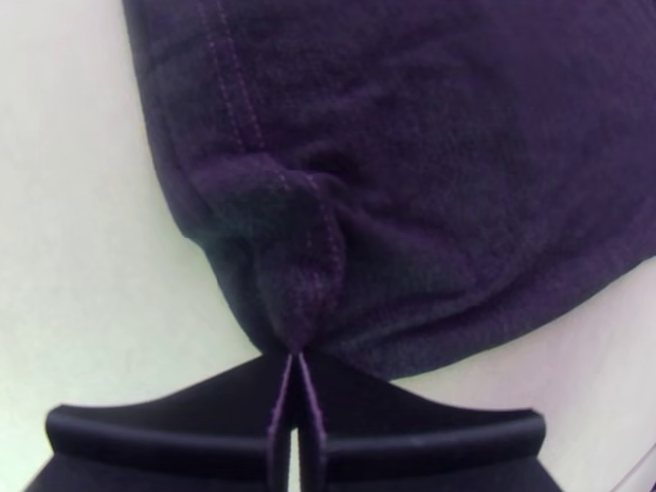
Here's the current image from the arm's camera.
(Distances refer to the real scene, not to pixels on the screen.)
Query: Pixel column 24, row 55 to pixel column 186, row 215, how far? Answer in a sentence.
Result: The distance separating pixel column 24, row 55 and pixel column 186, row 215 is roughly 97 mm.
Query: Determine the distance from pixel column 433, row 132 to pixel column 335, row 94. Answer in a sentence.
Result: The distance of pixel column 433, row 132 from pixel column 335, row 94 is about 37 mm.
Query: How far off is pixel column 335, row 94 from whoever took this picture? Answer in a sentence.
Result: The picture puts pixel column 335, row 94 at a depth of 112 mm.
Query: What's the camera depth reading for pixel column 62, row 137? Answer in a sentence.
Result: The picture puts pixel column 62, row 137 at a depth of 96 mm.
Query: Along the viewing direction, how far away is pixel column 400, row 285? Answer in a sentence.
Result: Pixel column 400, row 285 appears at a camera distance of 122 mm.
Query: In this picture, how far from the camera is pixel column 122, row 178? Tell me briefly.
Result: The depth of pixel column 122, row 178 is 103 mm.
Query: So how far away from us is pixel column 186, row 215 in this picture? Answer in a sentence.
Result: Pixel column 186, row 215 has a depth from the camera of 104 mm.
